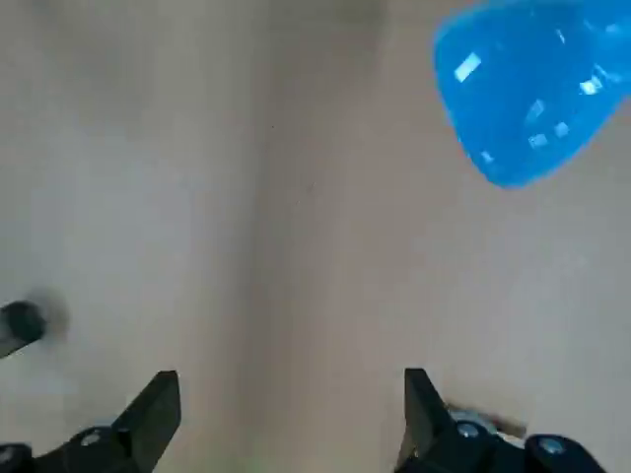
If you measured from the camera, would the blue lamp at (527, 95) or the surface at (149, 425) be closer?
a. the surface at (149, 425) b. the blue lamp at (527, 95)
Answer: a
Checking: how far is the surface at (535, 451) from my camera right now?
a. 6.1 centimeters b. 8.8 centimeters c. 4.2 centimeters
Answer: b
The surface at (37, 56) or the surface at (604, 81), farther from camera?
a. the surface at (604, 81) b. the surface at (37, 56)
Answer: b
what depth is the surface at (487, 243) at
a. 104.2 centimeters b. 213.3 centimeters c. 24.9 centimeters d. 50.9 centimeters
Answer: d
